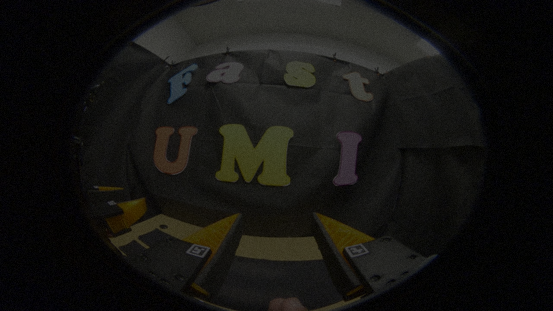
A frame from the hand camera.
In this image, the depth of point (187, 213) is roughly 62.5 centimetres.
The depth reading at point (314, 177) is 70.1 centimetres.
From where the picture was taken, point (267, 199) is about 67.5 centimetres away.
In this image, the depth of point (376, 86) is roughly 83.6 centimetres.
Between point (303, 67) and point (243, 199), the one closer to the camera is point (243, 199).
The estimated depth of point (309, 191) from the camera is 68.9 centimetres.
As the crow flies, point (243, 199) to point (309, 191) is 34.0 centimetres.
